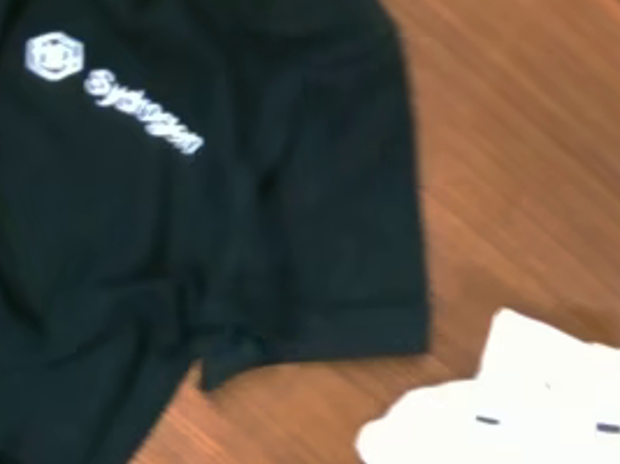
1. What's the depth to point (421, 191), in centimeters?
39.8 centimeters
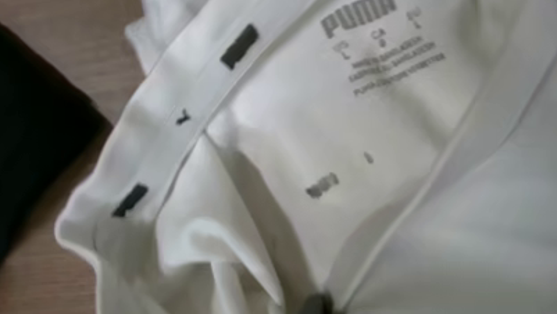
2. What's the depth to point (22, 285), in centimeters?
21.2 centimeters
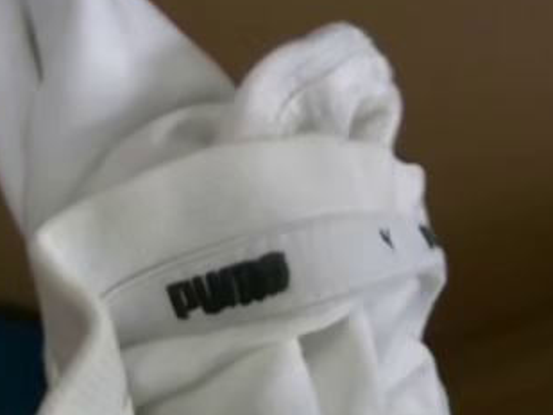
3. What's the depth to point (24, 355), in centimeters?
30.0 centimeters
